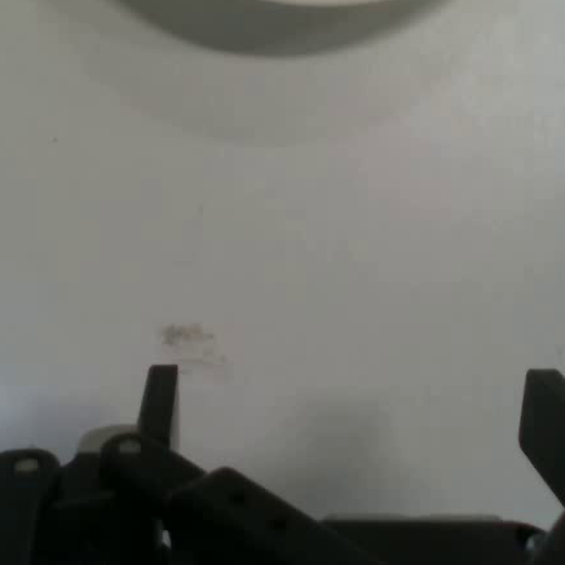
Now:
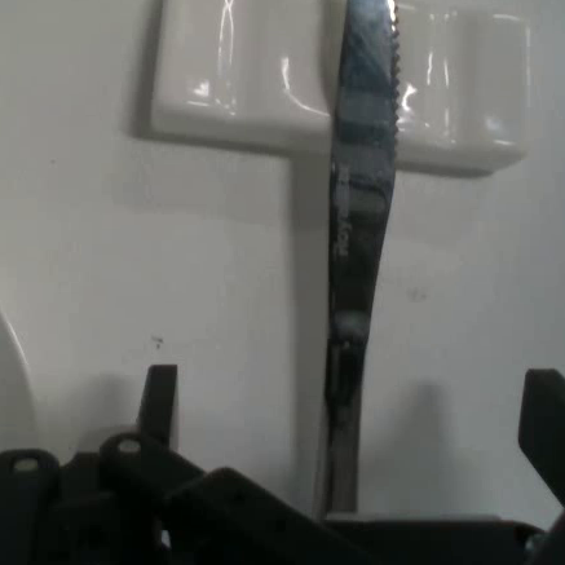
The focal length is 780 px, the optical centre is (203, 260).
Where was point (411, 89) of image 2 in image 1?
out of view
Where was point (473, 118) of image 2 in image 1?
out of view
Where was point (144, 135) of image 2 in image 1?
out of view
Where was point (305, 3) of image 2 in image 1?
out of view
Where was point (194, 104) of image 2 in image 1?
out of view
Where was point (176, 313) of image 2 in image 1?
out of view
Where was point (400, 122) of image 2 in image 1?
out of view
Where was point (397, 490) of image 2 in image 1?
out of view
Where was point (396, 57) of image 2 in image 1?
out of view
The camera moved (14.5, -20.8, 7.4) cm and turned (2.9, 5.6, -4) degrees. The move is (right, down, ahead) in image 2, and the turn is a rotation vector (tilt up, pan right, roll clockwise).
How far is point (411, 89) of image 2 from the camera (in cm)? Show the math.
Match in image 1: out of view, so can't triangulate
Estimated depth ≈ 21.8 cm
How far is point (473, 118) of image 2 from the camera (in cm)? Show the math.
Match in image 1: out of view, so can't triangulate
Estimated depth ≈ 21.9 cm
